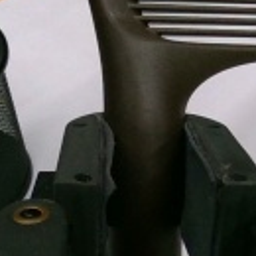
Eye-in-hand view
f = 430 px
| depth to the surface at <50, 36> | 38.7 cm. |
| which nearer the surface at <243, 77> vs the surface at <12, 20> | The surface at <243, 77>. |
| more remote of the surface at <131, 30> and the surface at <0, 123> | The surface at <0, 123>. |
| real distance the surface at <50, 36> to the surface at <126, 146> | 31.8 cm. |
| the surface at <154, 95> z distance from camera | 8.8 cm. |
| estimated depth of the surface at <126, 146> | 8.9 cm. |
